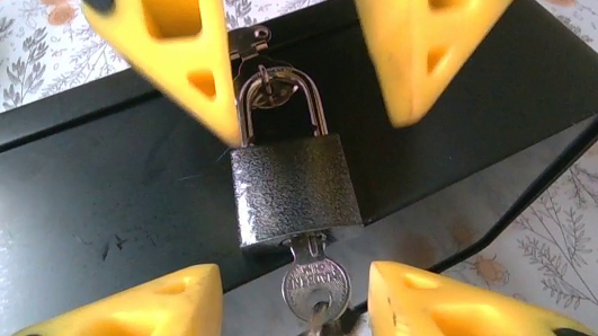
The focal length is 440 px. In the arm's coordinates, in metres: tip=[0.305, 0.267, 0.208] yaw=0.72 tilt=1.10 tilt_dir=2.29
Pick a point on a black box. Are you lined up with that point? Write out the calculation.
Black box: at (97, 219)
Spot straight below the gripper: (296, 304)
Offset right in the picture ~ -0.057 m
Offset up in the picture ~ 0.026 m
Picture right, in the arm's axes = (cos(yaw), sin(yaw)) = (cos(0.72), sin(0.72)) = (0.752, 0.659)
Picture up, in the arm's axes = (-sin(yaw), cos(yaw)) = (-0.659, 0.752)
Move = offset right * picture right + offset up * picture up = -0.057 * (0.752, 0.659) + 0.026 * (-0.659, 0.752) = (-0.060, -0.018) m
Goal = tip + move = (0.305, 0.267) + (-0.060, -0.018) = (0.245, 0.249) m
Distance to move = sqrt((-0.060)**2 + (-0.018)**2) = 0.063 m
Lined up (within 0.02 m)? 0.063 >= 0.02, so no
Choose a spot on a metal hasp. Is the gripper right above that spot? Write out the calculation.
Metal hasp: at (250, 49)
Spot straight below the gripper: (296, 304)
Offset right in the picture ~ -0.014 m
Offset up in the picture ~ 0.087 m
Picture right, in the arm's axes = (cos(yaw), sin(yaw)) = (cos(0.72), sin(0.72)) = (0.752, 0.659)
Picture up, in the arm's axes = (-sin(yaw), cos(yaw)) = (-0.659, 0.752)
Move = offset right * picture right + offset up * picture up = -0.014 * (0.752, 0.659) + 0.087 * (-0.659, 0.752) = (-0.068, 0.056) m
Goal = tip + move = (0.305, 0.267) + (-0.068, 0.056) = (0.237, 0.323) m
Distance to move = sqrt((-0.068)**2 + 0.056**2) = 0.088 m
Lined up (within 0.02 m)? 0.088 >= 0.02, so no
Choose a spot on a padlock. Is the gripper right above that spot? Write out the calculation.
Padlock: at (297, 189)
Spot straight below the gripper: (296, 304)
Offset right in the picture ~ 0.001 m
Offset up in the picture ~ 0.026 m
Picture right, in the arm's axes = (cos(yaw), sin(yaw)) = (cos(0.72), sin(0.72)) = (0.752, 0.659)
Picture up, in the arm's axes = (-sin(yaw), cos(yaw)) = (-0.659, 0.752)
Move = offset right * picture right + offset up * picture up = 0.001 * (0.752, 0.659) + 0.026 * (-0.659, 0.752) = (-0.016, 0.020) m
Goal = tip + move = (0.305, 0.267) + (-0.016, 0.020) = (0.289, 0.287) m
Distance to move = sqrt((-0.016)**2 + 0.020**2) = 0.026 m
Lined up (within 0.02 m)? 0.026 >= 0.02, so no
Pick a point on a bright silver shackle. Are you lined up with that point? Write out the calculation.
Bright silver shackle: at (318, 107)
Spot straight below the gripper: (296, 304)
Offset right in the picture ~ 0.008 m
Offset up in the picture ~ 0.057 m
Picture right, in the arm's axes = (cos(yaw), sin(yaw)) = (cos(0.72), sin(0.72)) = (0.752, 0.659)
Picture up, in the arm's axes = (-sin(yaw), cos(yaw)) = (-0.659, 0.752)
Move = offset right * picture right + offset up * picture up = 0.008 * (0.752, 0.659) + 0.057 * (-0.659, 0.752) = (-0.032, 0.048) m
Goal = tip + move = (0.305, 0.267) + (-0.032, 0.048) = (0.273, 0.315) m
Distance to move = sqrt((-0.032)**2 + 0.048**2) = 0.058 m
Lined up (within 0.02 m)? 0.058 >= 0.02, so no
